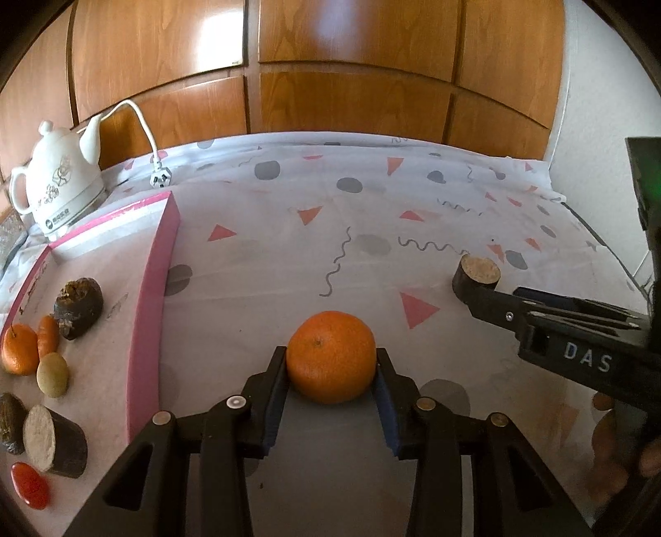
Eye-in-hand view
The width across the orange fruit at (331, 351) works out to 0.038m.
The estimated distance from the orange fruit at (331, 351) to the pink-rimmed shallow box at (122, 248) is 0.217m.
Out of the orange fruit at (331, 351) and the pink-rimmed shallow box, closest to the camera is the orange fruit.
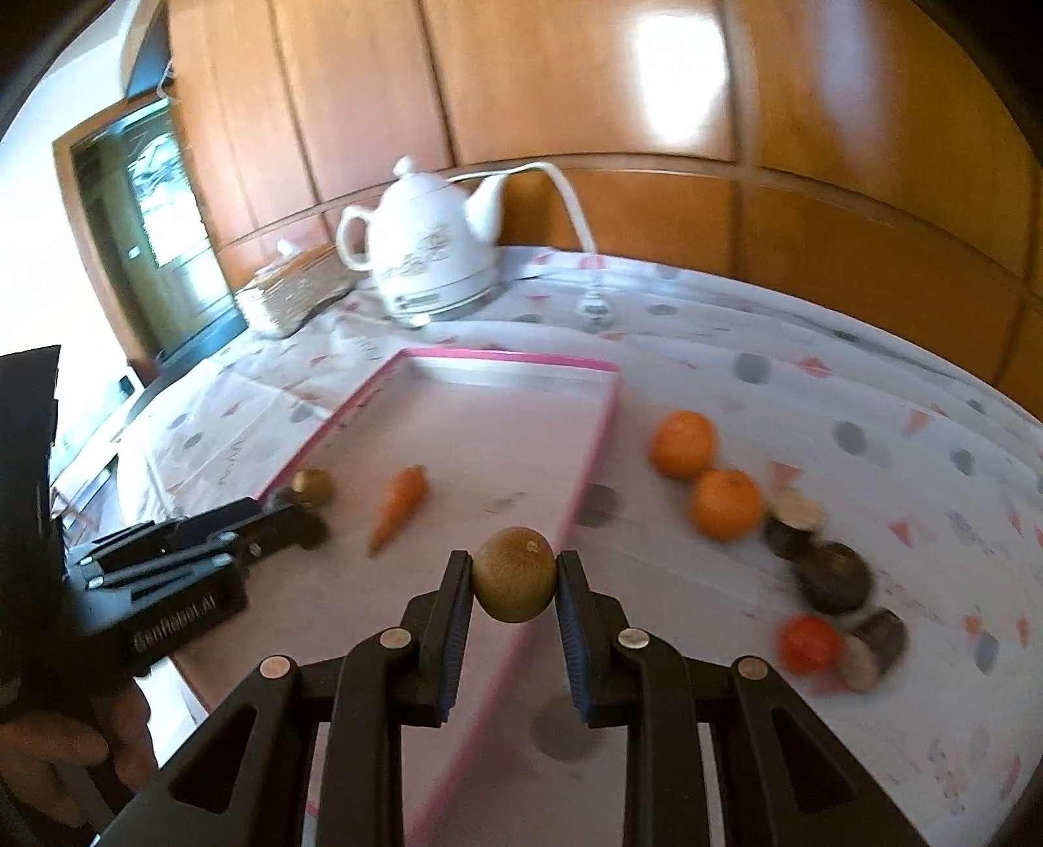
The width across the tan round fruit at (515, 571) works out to 0.024m.
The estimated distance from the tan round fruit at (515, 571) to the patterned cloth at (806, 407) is 0.277m.
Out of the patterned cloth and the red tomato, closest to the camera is the red tomato.
